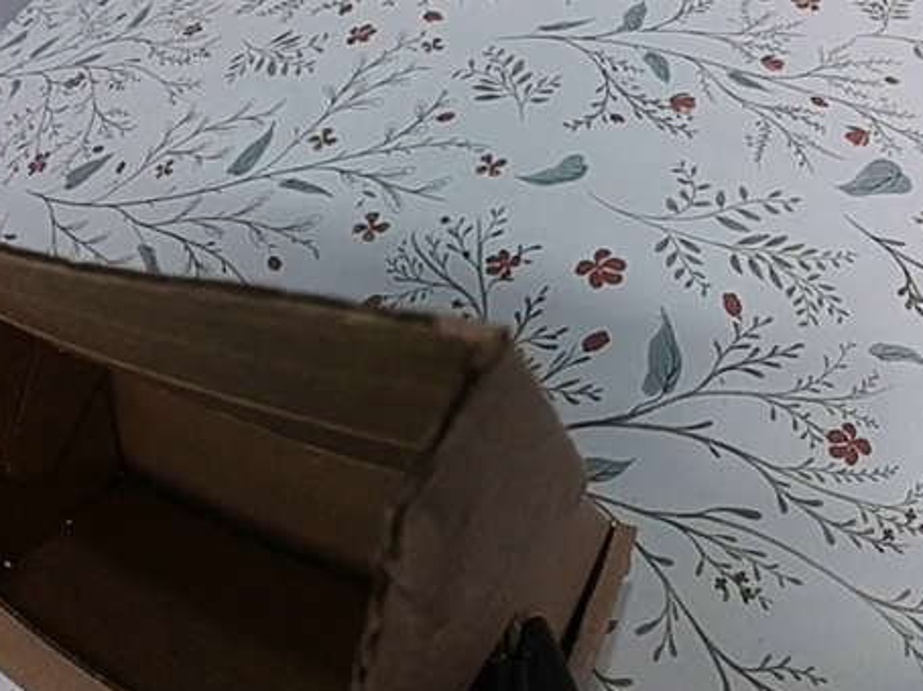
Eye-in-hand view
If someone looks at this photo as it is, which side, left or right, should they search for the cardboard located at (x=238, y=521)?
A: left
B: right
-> A
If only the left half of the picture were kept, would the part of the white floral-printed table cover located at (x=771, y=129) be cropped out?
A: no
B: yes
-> B
